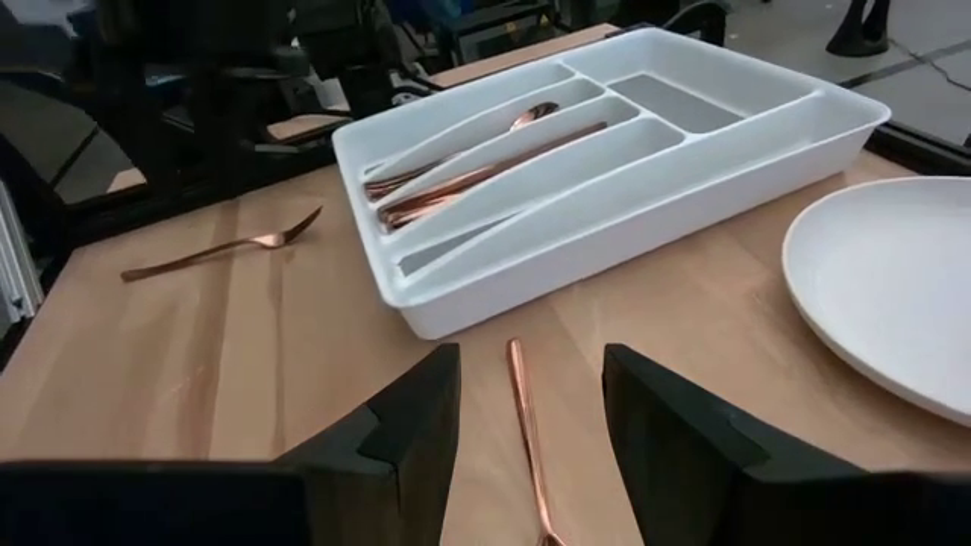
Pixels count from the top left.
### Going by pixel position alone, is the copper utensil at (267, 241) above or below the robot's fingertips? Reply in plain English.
In the picture, the copper utensil at (267, 241) is above the robot's fingertips.

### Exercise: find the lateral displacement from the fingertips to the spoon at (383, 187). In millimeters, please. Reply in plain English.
Relative to the jaws, the side-to-side position of the spoon at (383, 187) is 110 millimeters to the left.

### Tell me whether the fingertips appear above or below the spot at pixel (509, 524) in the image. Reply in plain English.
The fingertips appear above the spot at pixel (509, 524) in the image.

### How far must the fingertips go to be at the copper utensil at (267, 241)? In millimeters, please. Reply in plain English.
Straight-line range from the fingertips to the copper utensil at (267, 241): 416 millimeters.

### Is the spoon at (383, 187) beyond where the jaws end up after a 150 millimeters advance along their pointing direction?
yes

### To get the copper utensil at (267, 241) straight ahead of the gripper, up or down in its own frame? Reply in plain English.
In the end effector's frame, the vertical direction toward the copper utensil at (267, 241) is down.

